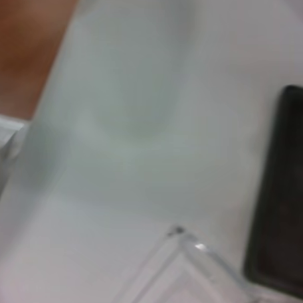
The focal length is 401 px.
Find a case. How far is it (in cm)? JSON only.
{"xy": [289, 201], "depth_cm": 29.9}
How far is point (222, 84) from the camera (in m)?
0.333
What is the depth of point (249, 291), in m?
0.282
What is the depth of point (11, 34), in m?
1.350
